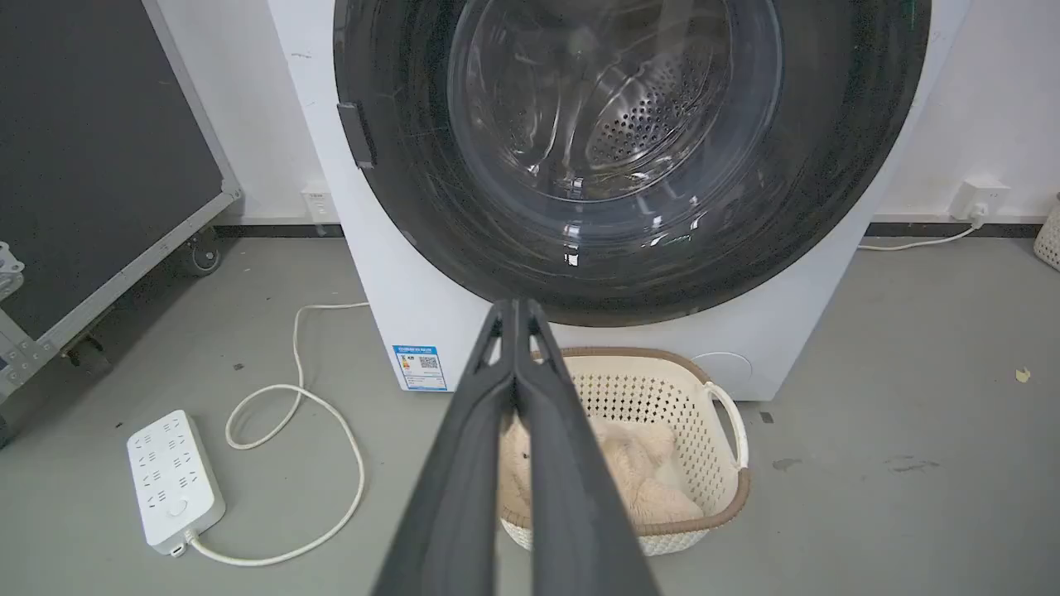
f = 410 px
Set the gripper width for the power strip at (x=178, y=495): how wide is it, in m? Leave out the unit.
0.11
Estimate the distance from the camera to the power strip at (x=178, y=495). (Unit: m) Leave out the unit.
0.56
